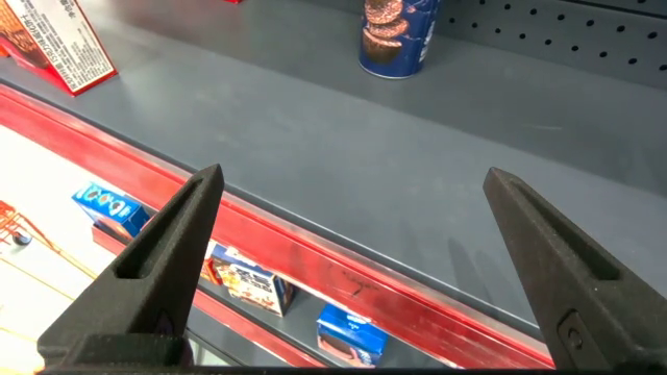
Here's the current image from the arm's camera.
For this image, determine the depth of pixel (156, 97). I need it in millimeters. 350 millimeters
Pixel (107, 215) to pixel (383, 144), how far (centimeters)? 56.0 centimeters
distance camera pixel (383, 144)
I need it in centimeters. 31.4 centimeters
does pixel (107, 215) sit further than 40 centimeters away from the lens yep
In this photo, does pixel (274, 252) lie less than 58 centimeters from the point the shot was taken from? yep
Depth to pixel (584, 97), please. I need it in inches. 14.5 inches
